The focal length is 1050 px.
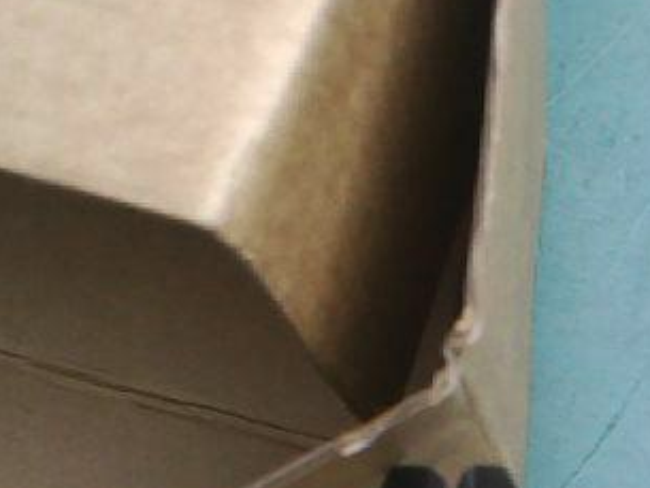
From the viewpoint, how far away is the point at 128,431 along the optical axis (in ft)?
0.941

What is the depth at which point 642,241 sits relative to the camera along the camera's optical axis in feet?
0.941

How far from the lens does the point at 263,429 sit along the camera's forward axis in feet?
0.921

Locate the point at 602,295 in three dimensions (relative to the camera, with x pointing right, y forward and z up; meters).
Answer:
(0.076, 0.284, -0.014)

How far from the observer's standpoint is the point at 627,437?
0.270 meters

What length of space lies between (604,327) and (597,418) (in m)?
0.025

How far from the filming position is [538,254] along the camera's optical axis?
0.290 m

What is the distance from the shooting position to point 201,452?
0.282m

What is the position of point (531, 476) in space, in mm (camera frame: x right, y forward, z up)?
(54, 271, -61)

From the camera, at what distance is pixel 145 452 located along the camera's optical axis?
284mm

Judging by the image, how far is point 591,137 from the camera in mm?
300

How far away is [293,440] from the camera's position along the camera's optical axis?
0.278 meters

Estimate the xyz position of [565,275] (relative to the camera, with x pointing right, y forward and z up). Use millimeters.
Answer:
(67, 287, -9)
